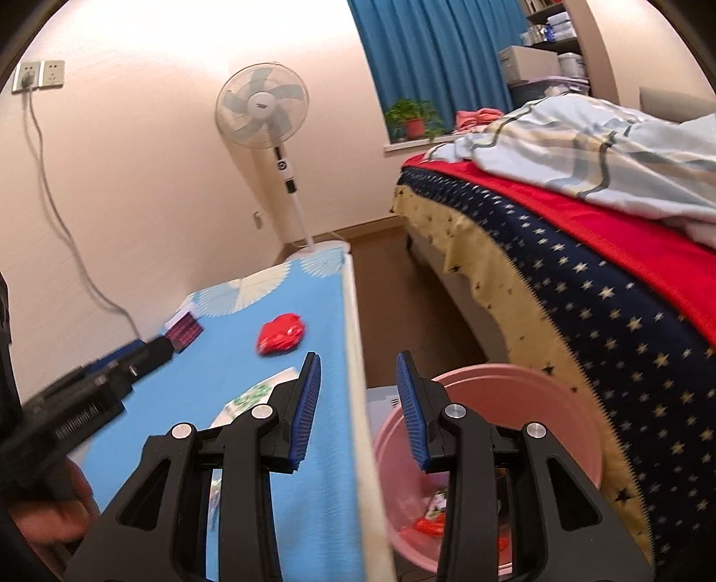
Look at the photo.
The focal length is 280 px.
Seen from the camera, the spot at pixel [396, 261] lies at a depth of 129.6 centimetres.
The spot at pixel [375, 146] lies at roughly 140.8 centimetres from the camera.
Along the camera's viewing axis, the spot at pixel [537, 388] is 26.8 centimetres out.
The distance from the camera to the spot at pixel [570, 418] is 21.8 centimetres.
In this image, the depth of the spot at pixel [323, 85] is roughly 119.9 centimetres.
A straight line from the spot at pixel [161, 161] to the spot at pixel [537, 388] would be 100.5 centimetres long.
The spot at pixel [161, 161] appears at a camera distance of 59.2 centimetres.
